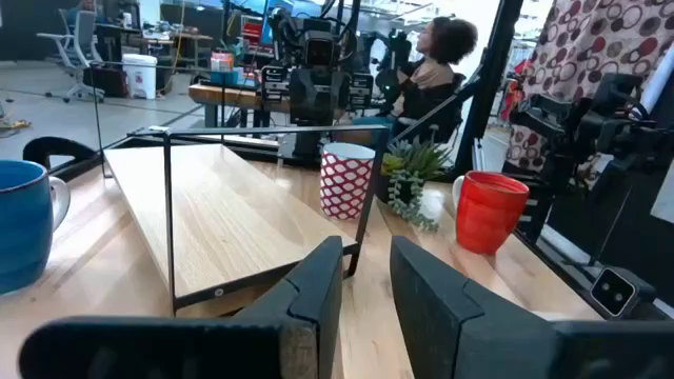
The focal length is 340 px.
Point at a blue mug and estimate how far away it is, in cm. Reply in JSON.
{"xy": [22, 223], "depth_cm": 28.8}
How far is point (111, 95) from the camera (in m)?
4.423
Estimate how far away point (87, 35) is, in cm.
410.3
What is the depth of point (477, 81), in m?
0.707
